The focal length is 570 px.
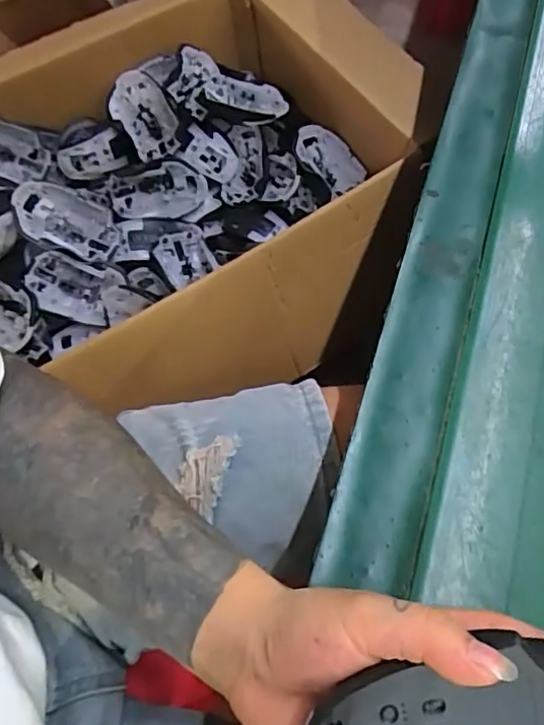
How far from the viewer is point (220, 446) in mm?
414

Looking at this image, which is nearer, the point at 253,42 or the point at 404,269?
the point at 404,269

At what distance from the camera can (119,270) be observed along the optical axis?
0.684 meters

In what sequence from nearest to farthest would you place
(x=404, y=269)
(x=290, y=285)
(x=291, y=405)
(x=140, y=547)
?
(x=140, y=547) → (x=404, y=269) → (x=291, y=405) → (x=290, y=285)

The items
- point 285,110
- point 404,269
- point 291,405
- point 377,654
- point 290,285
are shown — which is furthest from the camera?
point 285,110

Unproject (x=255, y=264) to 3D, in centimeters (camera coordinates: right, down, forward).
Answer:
(-1.5, -9.6, 55.3)

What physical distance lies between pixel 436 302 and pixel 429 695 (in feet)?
0.746

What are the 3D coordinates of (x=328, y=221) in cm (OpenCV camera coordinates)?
(5.7, -14.2, 56.3)

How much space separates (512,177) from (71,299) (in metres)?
0.498

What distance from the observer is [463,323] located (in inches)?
14.43

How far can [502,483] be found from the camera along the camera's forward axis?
0.327 metres

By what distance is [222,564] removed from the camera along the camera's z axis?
0.960 feet

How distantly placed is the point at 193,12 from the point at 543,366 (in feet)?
2.091

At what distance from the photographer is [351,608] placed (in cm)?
24.1

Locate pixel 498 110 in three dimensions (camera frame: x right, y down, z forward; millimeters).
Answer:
(179, -199, 423)

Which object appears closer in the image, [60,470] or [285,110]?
[60,470]

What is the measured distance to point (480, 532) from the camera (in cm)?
31.9

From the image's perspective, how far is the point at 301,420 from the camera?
420 mm

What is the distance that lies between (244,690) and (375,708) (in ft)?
0.210

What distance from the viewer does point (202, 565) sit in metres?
0.293

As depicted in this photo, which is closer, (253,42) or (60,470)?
(60,470)

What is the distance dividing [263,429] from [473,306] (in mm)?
172

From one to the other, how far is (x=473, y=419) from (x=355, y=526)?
0.321ft
